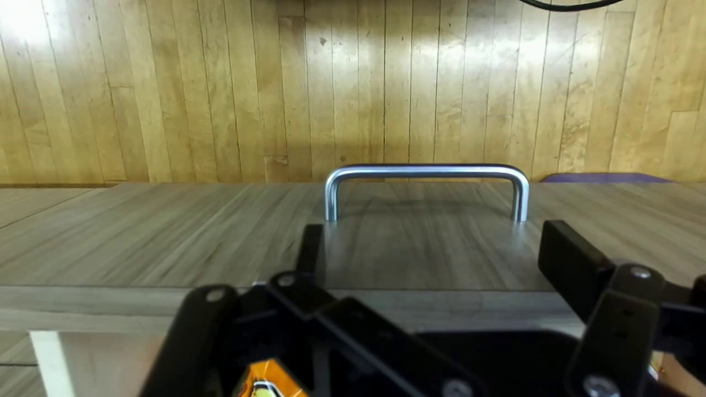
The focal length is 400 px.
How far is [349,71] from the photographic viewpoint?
899 mm

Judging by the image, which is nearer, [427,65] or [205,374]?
[205,374]

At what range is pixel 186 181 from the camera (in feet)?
3.24

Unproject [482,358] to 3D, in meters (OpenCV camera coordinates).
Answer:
(0.027, 0.035, 0.085)

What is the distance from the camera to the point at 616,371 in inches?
2.79

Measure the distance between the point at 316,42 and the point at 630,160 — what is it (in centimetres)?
76.5

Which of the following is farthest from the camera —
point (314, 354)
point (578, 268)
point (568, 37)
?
point (568, 37)

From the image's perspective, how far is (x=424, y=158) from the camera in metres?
0.95

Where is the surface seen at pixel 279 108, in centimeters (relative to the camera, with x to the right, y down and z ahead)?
(-17.7, -19.6, 92.9)

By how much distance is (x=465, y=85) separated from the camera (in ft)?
2.95

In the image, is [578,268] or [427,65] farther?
[427,65]

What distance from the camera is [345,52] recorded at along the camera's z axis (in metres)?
0.89

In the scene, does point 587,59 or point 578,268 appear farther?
point 587,59

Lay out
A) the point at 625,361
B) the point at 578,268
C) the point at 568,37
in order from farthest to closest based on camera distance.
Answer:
the point at 568,37, the point at 578,268, the point at 625,361

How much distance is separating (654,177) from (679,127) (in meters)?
0.12

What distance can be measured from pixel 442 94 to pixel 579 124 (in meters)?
0.32

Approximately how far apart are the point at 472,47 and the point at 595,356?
89.8 centimetres

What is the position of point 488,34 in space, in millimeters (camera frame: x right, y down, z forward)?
(283, -343, 867)

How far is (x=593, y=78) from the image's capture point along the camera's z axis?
883 mm

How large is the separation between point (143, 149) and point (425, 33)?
0.71 metres

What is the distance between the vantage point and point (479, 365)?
0.08m

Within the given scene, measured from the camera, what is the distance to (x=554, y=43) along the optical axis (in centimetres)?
86.7

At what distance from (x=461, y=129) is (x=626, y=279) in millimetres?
854
